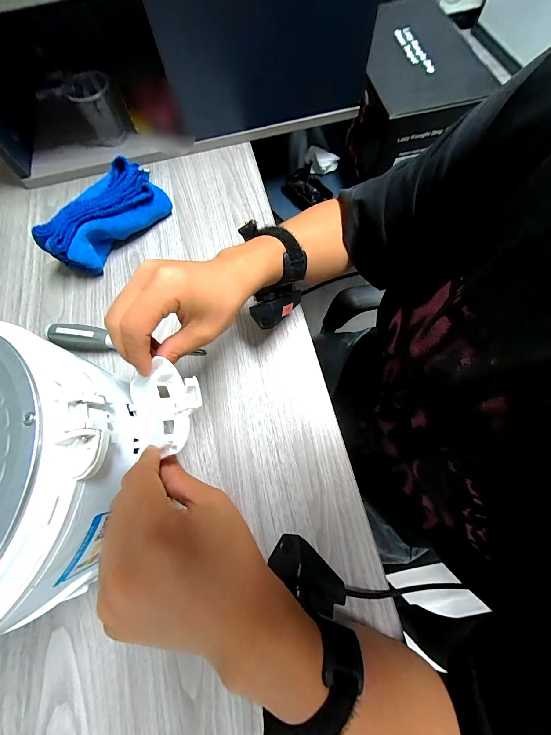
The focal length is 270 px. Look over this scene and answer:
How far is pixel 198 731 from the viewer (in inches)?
9.67

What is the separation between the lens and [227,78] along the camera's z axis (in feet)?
1.468

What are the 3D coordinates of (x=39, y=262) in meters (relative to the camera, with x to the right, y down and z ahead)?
(-0.365, -0.163, 0.424)

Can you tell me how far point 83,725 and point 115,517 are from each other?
29.2 centimetres

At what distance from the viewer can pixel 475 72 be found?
42.6 centimetres

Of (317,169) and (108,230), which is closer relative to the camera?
(108,230)

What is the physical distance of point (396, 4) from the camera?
0.492 meters

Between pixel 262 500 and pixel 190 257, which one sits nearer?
pixel 262 500

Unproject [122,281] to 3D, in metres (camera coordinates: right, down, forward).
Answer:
(-0.228, -0.128, 0.410)

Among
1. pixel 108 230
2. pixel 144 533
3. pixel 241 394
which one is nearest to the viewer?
pixel 144 533

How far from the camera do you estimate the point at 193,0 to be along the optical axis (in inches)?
13.42

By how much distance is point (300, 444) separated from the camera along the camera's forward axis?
32.4cm

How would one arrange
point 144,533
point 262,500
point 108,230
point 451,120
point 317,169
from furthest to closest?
point 317,169
point 451,120
point 108,230
point 262,500
point 144,533

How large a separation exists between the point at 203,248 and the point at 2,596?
0.415 meters

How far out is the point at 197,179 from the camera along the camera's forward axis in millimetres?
464

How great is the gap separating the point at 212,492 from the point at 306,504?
0.517 ft

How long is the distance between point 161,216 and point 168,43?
0.739ft

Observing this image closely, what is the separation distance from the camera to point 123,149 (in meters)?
0.475

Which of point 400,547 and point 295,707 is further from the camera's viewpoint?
point 400,547

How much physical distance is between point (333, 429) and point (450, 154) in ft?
0.910

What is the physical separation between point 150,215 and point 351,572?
533mm

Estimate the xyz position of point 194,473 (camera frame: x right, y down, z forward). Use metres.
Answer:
(-0.095, 0.124, 0.322)

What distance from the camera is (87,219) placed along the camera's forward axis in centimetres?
37.0
